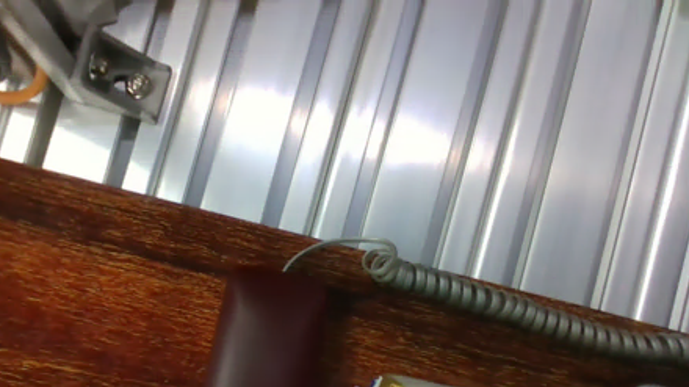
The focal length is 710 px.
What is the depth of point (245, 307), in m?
0.313
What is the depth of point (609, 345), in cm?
32.2
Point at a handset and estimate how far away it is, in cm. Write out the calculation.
Location: (263, 376)
Opposite edges: (210, 360), (320, 383)
Size in pixels = √((320 − 210)² + (383 − 360)²) = 112 px
Physical size ≈ 5.0 cm
Distance = focal length × physical size ÷ size in pixels = 710 × 5.0 ÷ 112 = 31.7 cm
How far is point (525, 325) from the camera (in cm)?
32.8
